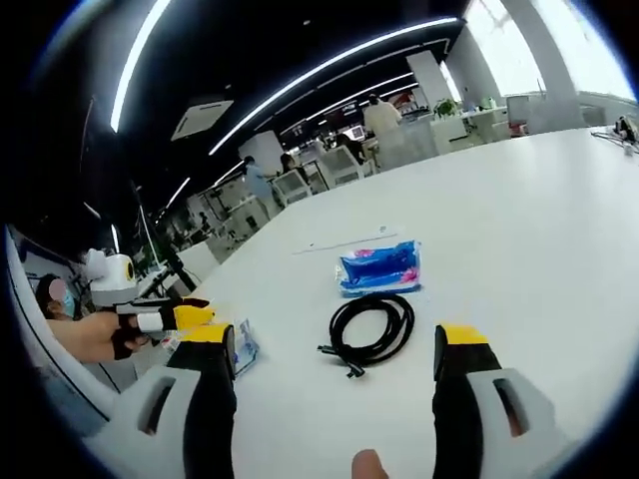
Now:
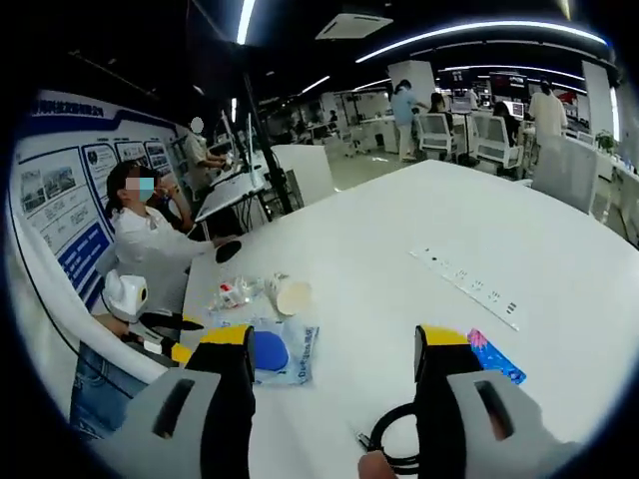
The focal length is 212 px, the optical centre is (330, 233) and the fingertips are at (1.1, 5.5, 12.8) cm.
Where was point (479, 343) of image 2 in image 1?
[367, 254]
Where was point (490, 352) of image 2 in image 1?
[379, 251]
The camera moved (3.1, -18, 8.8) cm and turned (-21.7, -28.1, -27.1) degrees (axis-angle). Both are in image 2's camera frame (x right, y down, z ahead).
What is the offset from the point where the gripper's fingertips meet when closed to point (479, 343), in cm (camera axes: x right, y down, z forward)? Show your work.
Same point in image 1: (367, 254)
Lens distortion: too large to triangulate
Depth ~ 21.4 cm
Right of the camera ~ 21.3 cm
Down from the camera ~ 15.8 cm
Offset = (right, down, depth) - fingertips = (21.3, 15.8, 21.4) - (1.1, 5.5, 12.8) = (20.2, 10.3, 8.6) cm
Between the fingers? no
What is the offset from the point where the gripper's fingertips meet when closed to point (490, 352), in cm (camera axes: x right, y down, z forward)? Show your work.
Same point in image 1: (379, 251)
Lens distortion: too large to triangulate
Depth ~ 19.5 cm
Right of the camera ~ 22.5 cm
Down from the camera ~ 16.8 cm
Offset = (right, down, depth) - fingertips = (22.5, 16.8, 19.5) - (1.1, 5.5, 12.8) = (21.4, 11.3, 6.7) cm
Between the fingers? no
